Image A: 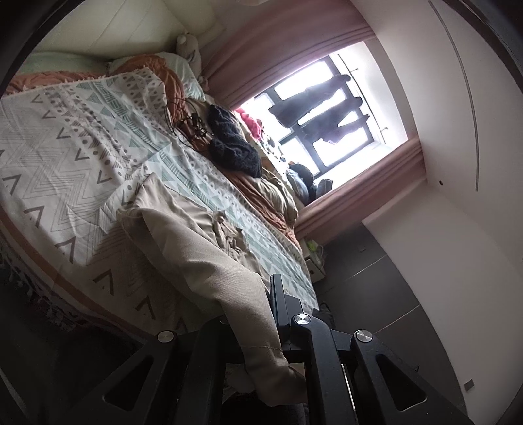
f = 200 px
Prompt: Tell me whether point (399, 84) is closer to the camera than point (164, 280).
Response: No.

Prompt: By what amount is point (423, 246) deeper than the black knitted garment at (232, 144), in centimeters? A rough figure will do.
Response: 50cm.

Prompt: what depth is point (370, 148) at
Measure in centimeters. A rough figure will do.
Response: 268cm.

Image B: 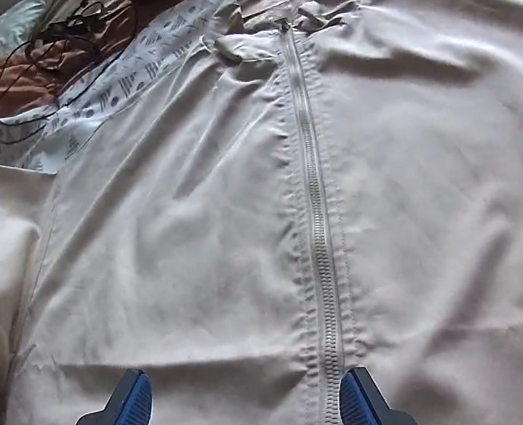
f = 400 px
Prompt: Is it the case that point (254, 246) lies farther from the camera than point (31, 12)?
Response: No.

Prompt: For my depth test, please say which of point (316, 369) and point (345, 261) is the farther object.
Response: Point (345, 261).

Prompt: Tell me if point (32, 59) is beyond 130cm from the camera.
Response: No.

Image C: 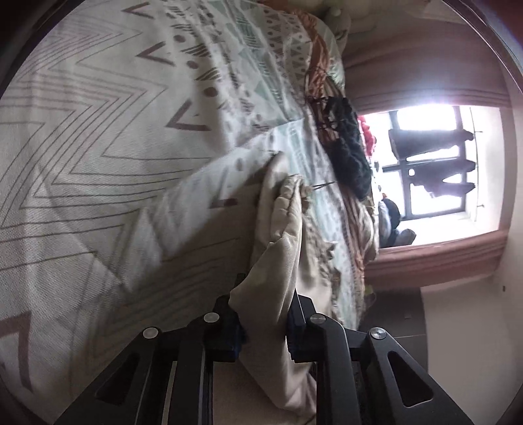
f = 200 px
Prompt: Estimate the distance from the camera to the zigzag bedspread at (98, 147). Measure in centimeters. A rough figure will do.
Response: 8cm.

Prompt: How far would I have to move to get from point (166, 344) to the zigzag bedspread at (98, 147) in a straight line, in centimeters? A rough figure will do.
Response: 11cm.

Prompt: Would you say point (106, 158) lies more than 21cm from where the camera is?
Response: No.

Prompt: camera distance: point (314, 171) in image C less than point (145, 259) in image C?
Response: No.

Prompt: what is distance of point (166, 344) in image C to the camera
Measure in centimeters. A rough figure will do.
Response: 7cm.

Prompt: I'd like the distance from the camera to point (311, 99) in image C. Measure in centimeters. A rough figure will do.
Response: 67cm.

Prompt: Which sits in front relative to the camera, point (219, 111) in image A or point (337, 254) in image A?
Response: Point (219, 111) in image A.

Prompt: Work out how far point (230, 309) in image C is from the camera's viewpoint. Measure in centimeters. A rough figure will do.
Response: 9cm.

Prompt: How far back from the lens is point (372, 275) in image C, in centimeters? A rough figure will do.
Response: 179cm.

